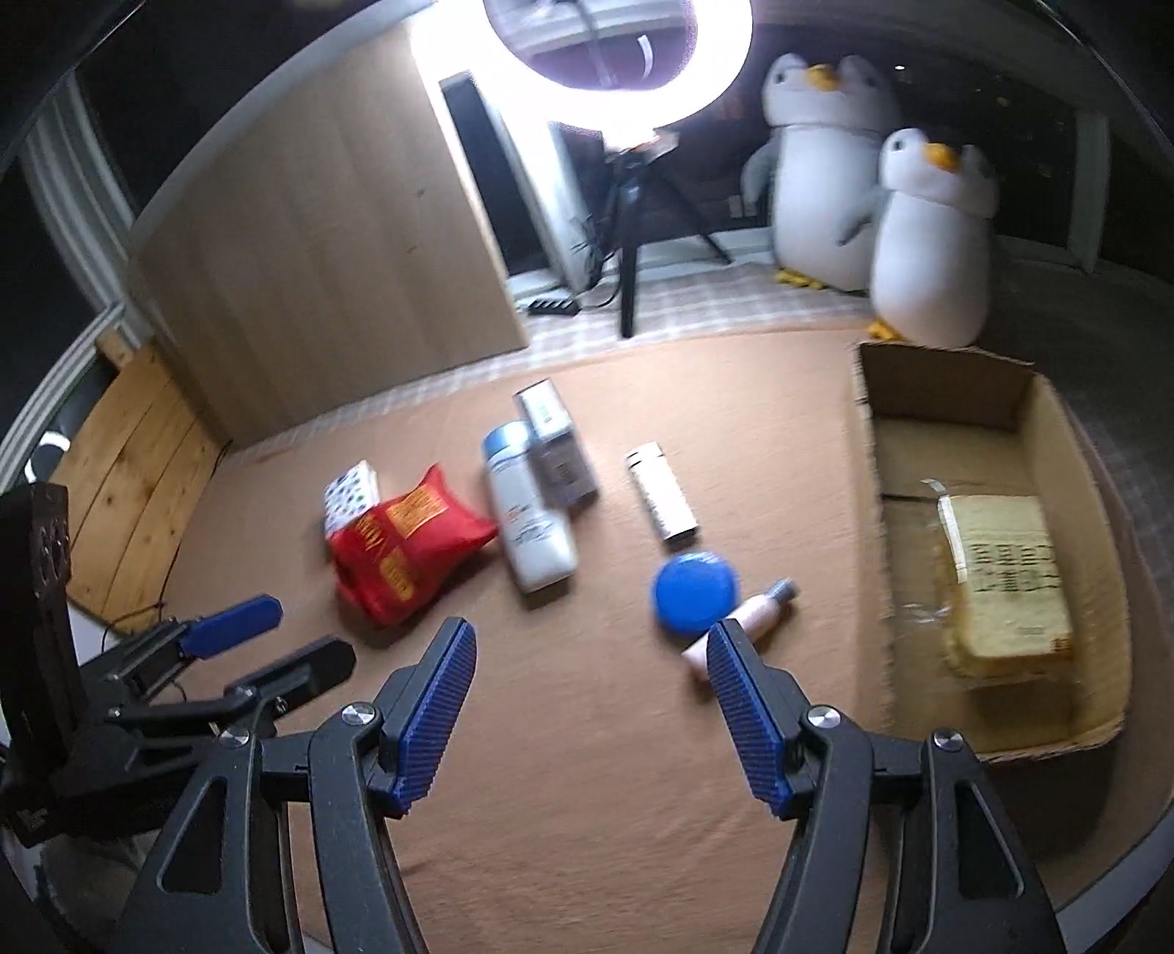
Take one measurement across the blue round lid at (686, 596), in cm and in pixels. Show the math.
True size: about 5.2 cm
Edge pixels: (657, 618), (730, 564)
Size in the image = sqrt((730 - 657)^2 + (618 - 564)^2) = 91 px
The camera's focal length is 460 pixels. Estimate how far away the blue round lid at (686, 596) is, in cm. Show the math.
Depth = focal length * true size / size in the image = 460 * 5.2 / 91 = 26.3 cm
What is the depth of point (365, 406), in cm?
51.9
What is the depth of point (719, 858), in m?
0.177
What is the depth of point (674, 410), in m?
0.361
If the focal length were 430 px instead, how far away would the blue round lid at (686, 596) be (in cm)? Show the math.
Depth = focal length * true size / size in the image = 430 * 5.2 / 91 = 24.6 cm
